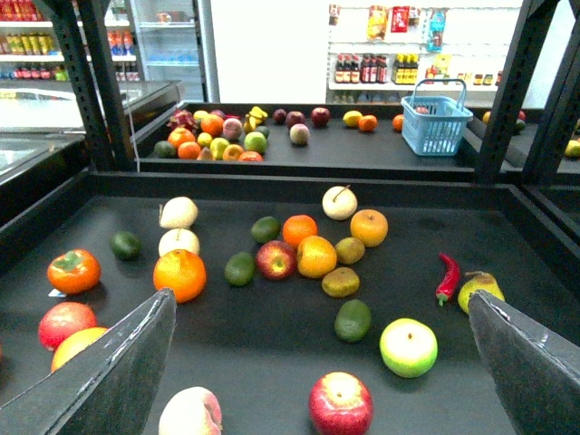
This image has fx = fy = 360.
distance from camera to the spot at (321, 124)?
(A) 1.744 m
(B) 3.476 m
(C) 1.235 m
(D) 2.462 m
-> (A)
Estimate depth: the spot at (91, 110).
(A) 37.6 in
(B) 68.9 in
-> (A)
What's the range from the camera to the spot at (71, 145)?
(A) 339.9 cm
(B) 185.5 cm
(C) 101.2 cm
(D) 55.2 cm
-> (C)
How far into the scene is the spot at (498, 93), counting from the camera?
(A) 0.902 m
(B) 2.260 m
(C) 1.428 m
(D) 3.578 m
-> (A)
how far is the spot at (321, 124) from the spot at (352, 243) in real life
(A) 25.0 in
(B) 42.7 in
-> (B)
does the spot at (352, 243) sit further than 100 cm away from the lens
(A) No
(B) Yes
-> (A)
